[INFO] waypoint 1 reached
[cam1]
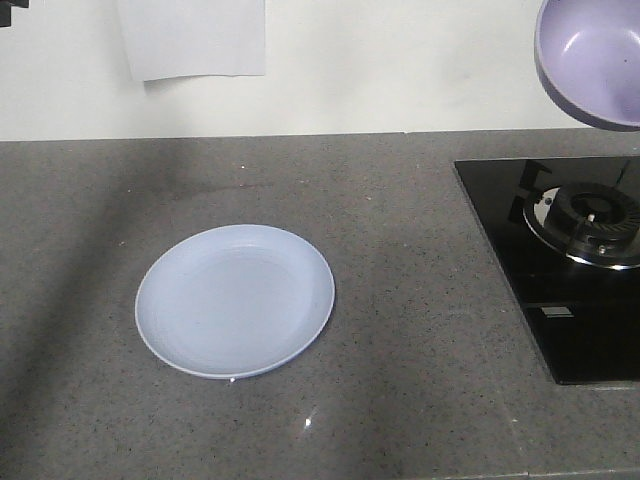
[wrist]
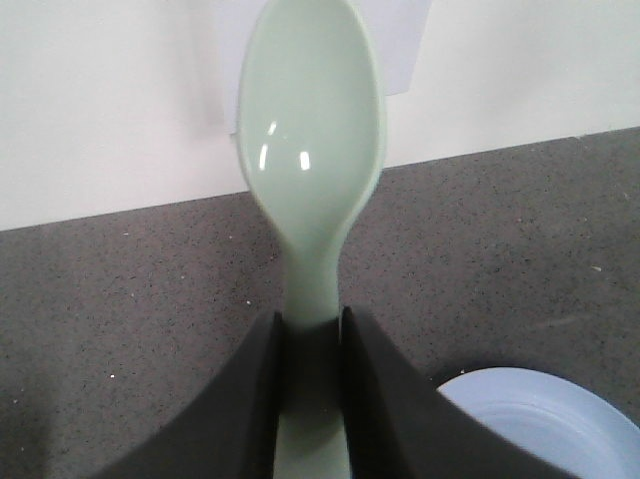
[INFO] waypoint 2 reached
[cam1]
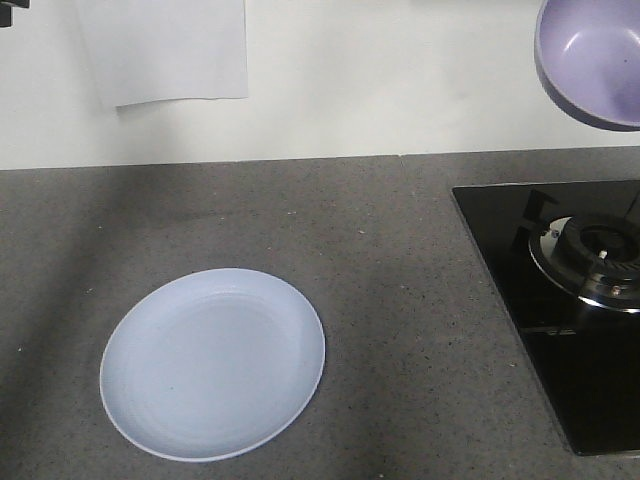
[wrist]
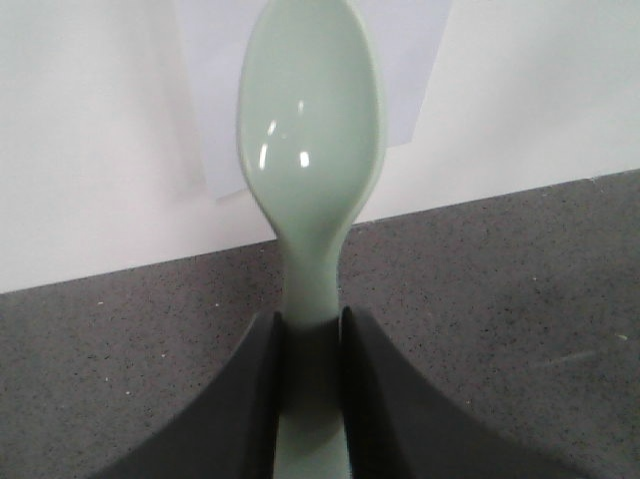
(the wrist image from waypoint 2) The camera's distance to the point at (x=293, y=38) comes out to 0.112 m.
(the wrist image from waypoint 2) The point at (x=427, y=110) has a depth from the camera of 0.468 m.
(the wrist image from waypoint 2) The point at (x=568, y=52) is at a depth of 0.455 m.
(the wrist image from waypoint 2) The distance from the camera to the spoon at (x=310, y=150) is 0.115 m.
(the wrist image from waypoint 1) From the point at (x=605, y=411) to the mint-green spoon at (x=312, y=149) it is 0.422 m.
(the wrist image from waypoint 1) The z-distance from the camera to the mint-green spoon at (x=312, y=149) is 0.114 m.
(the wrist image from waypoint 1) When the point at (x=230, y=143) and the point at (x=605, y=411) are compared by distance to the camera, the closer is the point at (x=605, y=411).
